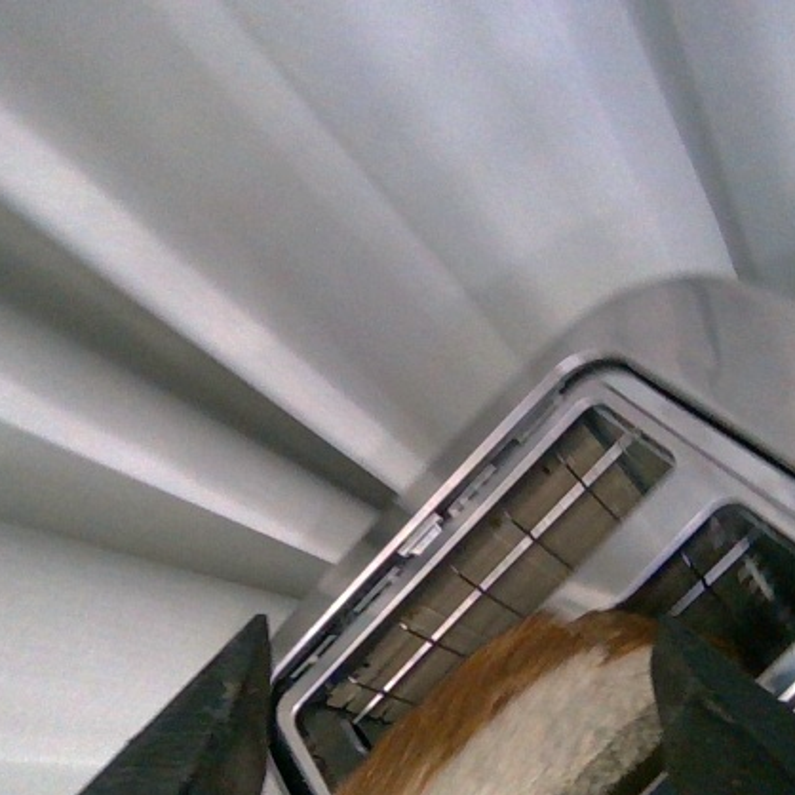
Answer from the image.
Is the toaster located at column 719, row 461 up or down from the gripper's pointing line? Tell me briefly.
Move the gripper down.
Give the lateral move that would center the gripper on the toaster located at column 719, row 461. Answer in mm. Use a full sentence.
In the left-right direction, the toaster located at column 719, row 461 is displaced from the claw by 82mm right.
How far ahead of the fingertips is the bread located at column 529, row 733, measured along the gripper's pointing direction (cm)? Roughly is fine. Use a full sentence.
Only counting the approach direction, the bread located at column 529, row 733 is forward of the fingertip plane by 3cm.
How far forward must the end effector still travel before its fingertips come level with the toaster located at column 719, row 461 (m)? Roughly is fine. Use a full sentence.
The toaster located at column 719, row 461 lies ahead of the gripper tips, along the gripper axis, by 0.10m.
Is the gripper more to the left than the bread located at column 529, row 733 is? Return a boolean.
true
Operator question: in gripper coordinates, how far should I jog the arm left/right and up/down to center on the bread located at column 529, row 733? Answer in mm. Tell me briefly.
Go 22mm right and 55mm down.
